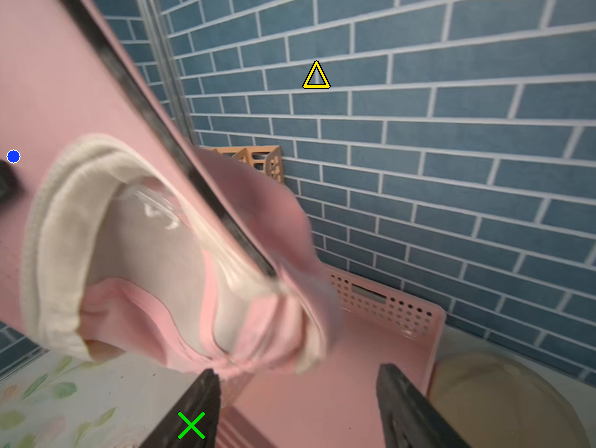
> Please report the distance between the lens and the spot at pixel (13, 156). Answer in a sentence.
From the lens, the spot at pixel (13, 156) is about 0.110 m away.
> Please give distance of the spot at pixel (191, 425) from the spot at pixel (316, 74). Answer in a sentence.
In the real scene, the spot at pixel (191, 425) and the spot at pixel (316, 74) are separated by 0.498 m, point to point.
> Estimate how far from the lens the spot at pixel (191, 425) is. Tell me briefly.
The spot at pixel (191, 425) sits 0.071 m from the camera.
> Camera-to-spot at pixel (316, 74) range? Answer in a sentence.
In this image, the depth of the spot at pixel (316, 74) is roughly 0.461 m.
